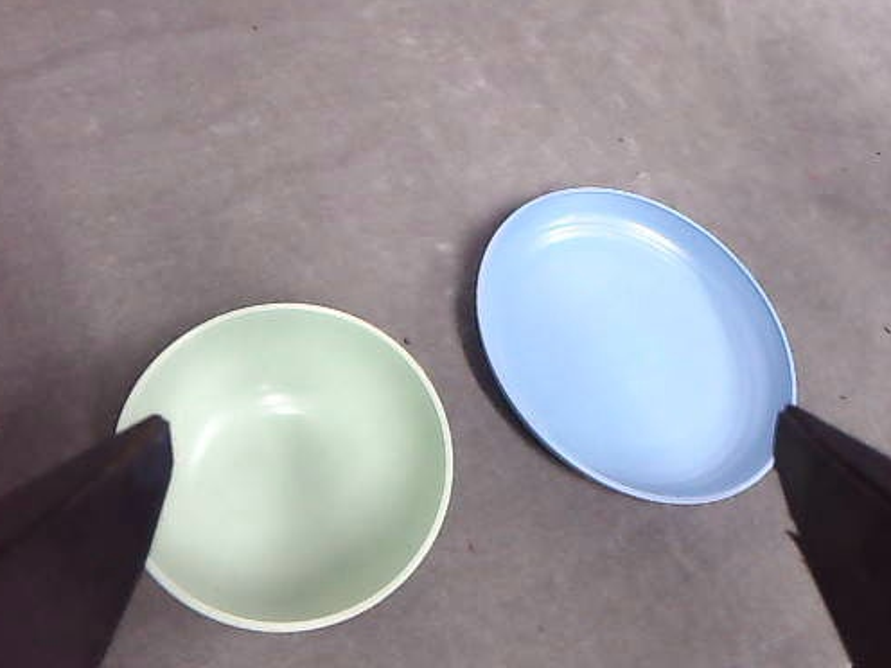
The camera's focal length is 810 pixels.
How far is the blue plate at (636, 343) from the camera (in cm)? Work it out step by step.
Physical size ≈ 19.8 cm
Edges: (508, 219), (762, 473)
Size in pixels = √((762 − 508)² + (473 − 219)²) = 359 px
Distance from the camera = focal length × physical size ÷ size in pixels = 810 × 19.8 ÷ 359 = 44.7 cm
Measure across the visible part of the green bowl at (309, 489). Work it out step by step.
Physical size ≈ 13.6 cm
Edges: (258, 305), (324, 625)
Size in pixels = √((324 − 258)² + (625 − 305)²) = 327 px
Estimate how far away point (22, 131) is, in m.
0.440
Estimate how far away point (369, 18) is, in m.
0.577
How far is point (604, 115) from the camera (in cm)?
60.0
